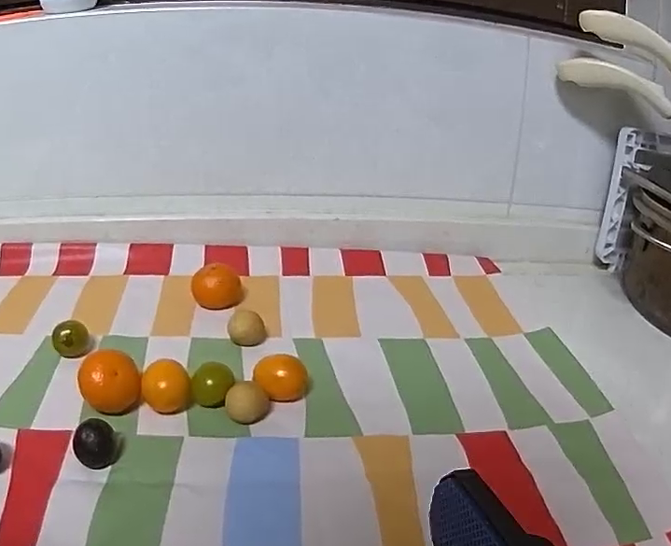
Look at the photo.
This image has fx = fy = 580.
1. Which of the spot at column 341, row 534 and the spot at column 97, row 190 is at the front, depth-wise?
Pretty sure it's the spot at column 341, row 534.
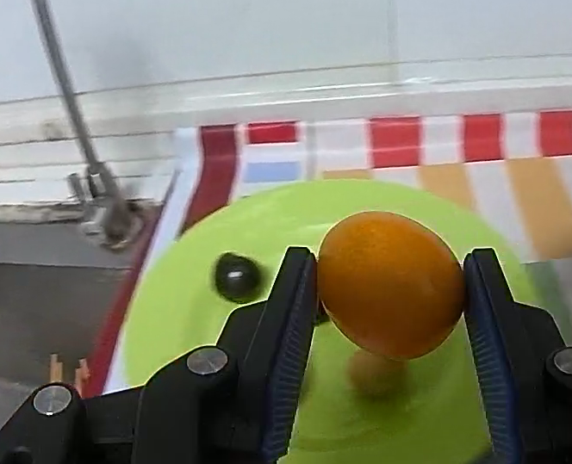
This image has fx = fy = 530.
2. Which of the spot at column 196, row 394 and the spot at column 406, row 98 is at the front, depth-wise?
Pretty sure it's the spot at column 196, row 394.
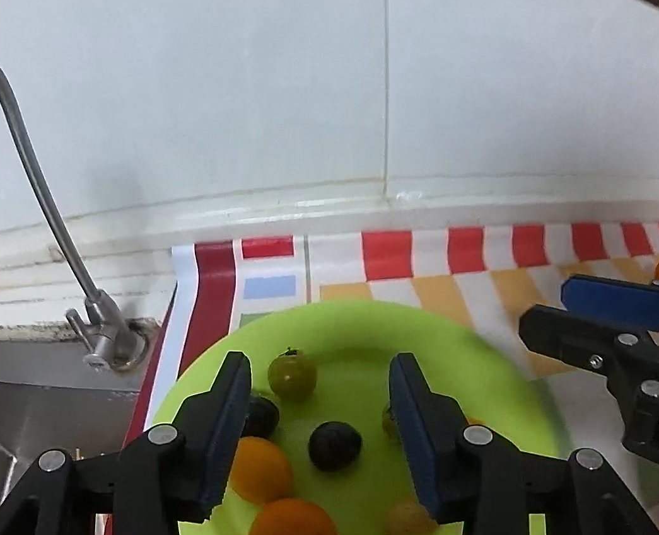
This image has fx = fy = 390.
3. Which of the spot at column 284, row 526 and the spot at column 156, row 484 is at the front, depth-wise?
Pretty sure it's the spot at column 156, row 484.
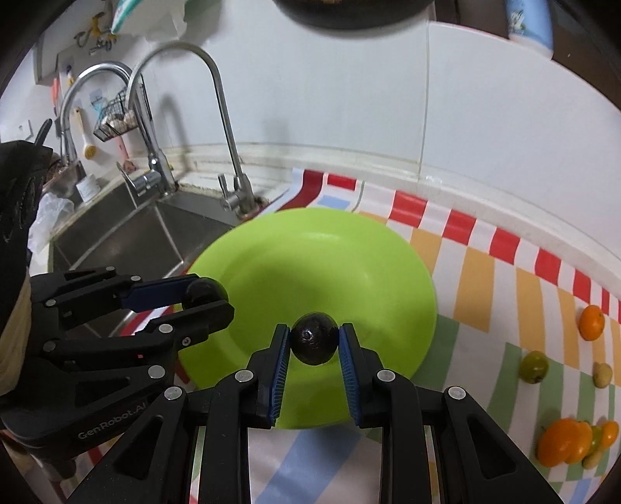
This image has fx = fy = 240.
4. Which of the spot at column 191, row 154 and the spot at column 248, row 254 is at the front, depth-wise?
Pretty sure it's the spot at column 248, row 254.
